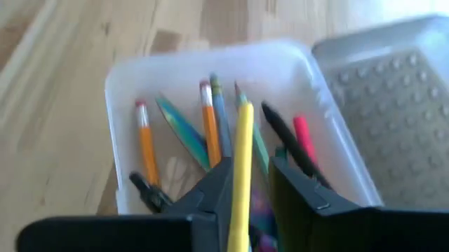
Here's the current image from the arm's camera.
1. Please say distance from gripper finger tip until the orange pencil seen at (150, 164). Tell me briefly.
Close to 65 millimetres.
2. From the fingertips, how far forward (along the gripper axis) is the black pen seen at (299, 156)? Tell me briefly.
Approx. 40 millimetres.
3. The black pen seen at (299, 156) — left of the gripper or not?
no
